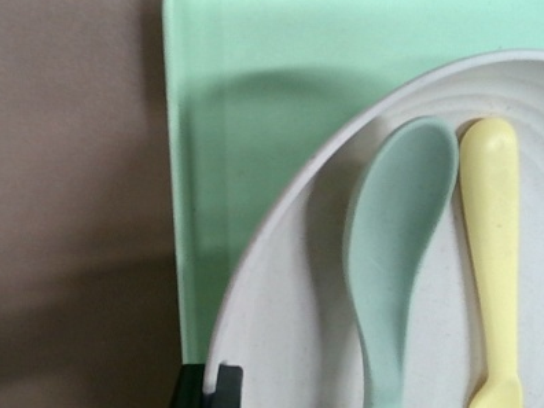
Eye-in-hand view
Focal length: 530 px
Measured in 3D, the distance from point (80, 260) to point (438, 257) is 13.0 centimeters.
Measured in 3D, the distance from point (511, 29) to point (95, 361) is 23.4 centimeters.
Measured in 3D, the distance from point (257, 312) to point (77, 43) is 10.5 centimeters.
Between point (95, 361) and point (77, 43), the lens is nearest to point (77, 43).
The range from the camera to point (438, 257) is 19.4 centimeters.
